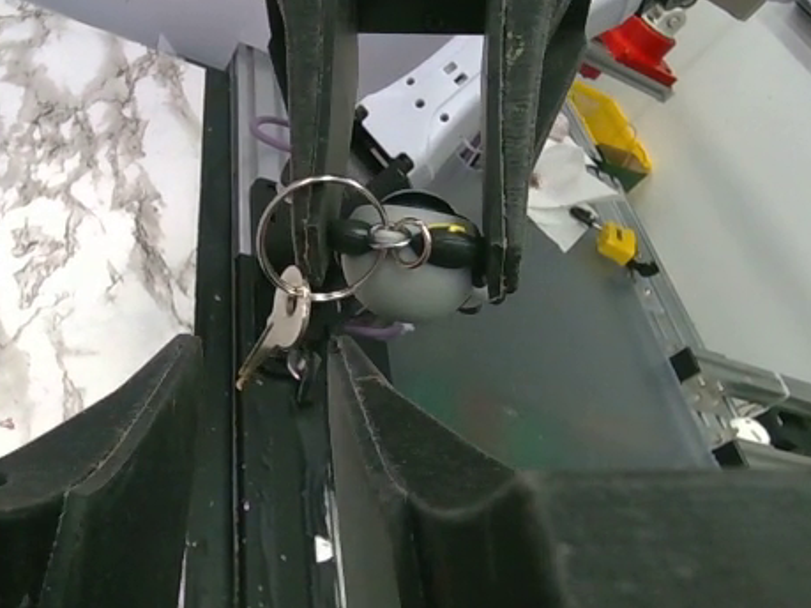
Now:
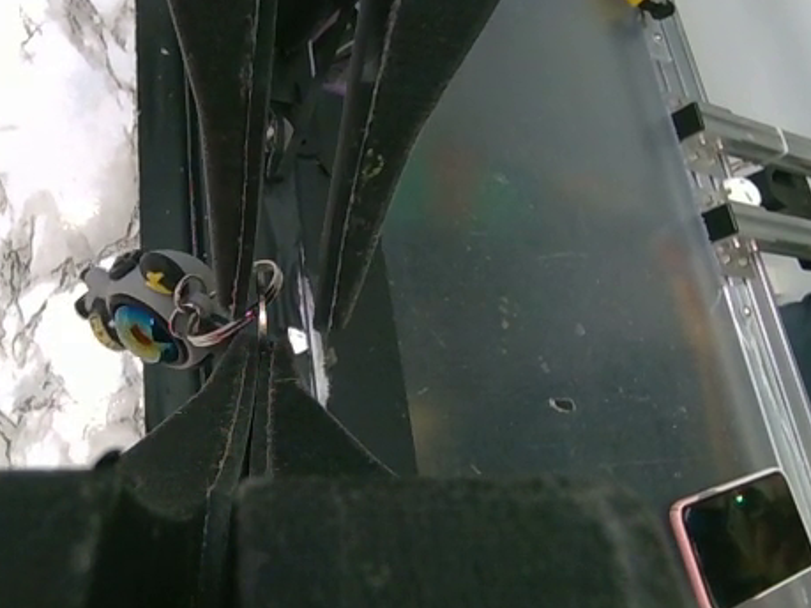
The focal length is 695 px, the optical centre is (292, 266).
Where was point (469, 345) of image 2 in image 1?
hidden
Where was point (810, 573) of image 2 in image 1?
out of view
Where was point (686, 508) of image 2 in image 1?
out of view
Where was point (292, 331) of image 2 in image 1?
[318, 540]
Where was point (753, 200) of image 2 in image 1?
[762, 439]
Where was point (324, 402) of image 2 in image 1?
out of view
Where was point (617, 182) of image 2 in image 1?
[622, 418]
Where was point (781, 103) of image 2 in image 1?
[804, 356]
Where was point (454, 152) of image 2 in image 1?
[465, 386]
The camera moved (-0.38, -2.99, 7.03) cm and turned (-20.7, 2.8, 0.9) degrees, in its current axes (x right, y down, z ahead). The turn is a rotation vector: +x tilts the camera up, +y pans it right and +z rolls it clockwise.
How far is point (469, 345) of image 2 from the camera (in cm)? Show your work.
Match in image 1: hidden, so can't triangulate
Depth ≈ 45.3 cm
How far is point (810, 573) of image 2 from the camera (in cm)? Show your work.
Match in image 1: out of view, so can't triangulate
Depth ≈ 55.1 cm
